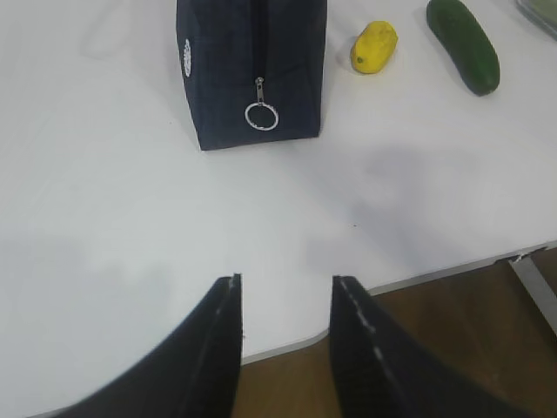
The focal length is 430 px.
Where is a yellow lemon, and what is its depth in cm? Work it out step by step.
Location: (374, 47)
Edge pixels: (358, 71), (388, 23)
Apparent size = sqrt((388 - 358)^2 + (71 - 23)^2) = 57 px
Physical size: about 6.1 cm
Distance = focal length * physical size / apparent size = 430 * 6.1 / 57 = 46.0 cm
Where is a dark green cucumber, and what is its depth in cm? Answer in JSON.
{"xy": [455, 26], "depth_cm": 49.5}
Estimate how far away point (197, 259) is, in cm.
36.4
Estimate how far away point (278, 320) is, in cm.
33.2
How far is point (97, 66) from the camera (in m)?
0.516
